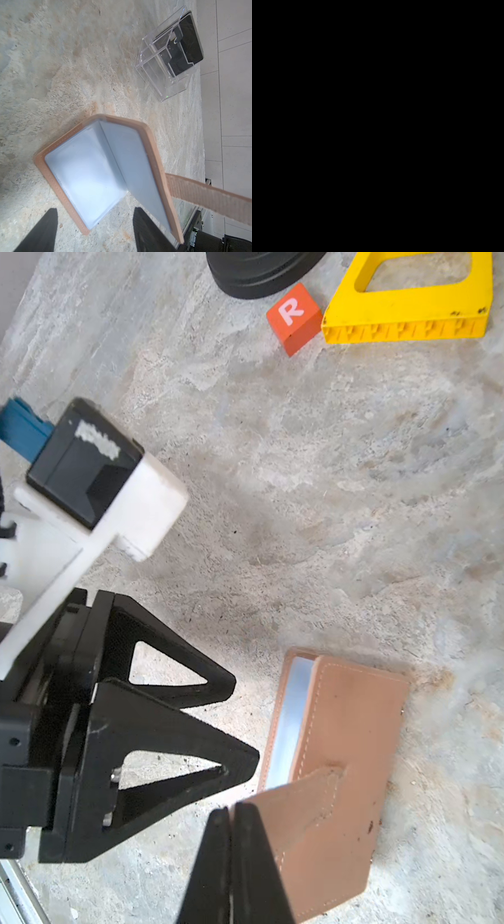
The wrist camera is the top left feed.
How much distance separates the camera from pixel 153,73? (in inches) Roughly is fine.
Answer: 11 in.
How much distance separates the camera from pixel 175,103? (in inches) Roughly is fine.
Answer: 15 in.
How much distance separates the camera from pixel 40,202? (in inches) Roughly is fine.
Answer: 4 in.
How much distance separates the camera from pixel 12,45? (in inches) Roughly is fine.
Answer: 4 in.
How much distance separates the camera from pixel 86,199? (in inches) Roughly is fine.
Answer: 6 in.
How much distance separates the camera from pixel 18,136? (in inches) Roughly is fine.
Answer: 4 in.
